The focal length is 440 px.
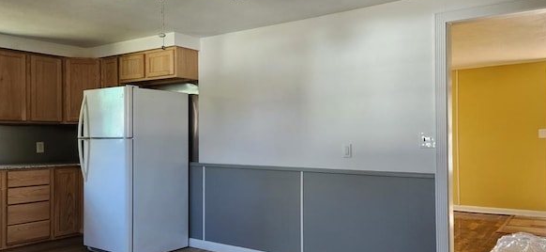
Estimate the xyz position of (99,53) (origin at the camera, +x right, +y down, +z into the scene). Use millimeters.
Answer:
(-1918, -806, 4875)

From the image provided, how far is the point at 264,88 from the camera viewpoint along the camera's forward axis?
3949mm

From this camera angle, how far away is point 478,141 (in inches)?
245

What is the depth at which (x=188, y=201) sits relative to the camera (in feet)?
14.4

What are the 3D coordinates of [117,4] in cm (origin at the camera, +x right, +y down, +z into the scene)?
(-115, -90, 327)

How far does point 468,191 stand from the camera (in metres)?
6.31

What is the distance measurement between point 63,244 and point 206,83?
221 cm

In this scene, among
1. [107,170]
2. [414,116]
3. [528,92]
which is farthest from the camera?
[528,92]

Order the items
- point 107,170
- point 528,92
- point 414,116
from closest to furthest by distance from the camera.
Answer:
point 414,116 → point 107,170 → point 528,92

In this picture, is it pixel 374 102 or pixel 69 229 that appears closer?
pixel 374 102

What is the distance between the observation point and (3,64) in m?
4.25

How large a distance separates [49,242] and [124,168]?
135 centimetres

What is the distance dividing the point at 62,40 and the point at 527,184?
19.7ft

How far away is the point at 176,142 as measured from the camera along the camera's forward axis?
14.1ft

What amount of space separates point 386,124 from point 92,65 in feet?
10.9

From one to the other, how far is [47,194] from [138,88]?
1.50 m

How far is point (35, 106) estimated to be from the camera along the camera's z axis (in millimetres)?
4510

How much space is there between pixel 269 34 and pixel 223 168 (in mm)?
1335

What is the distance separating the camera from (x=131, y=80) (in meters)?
4.61

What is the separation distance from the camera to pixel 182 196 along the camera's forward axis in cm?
433

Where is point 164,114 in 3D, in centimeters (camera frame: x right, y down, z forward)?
(-103, -11, 418)

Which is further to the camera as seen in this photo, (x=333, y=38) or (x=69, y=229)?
(x=69, y=229)

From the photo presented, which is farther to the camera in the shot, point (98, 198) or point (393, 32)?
point (98, 198)
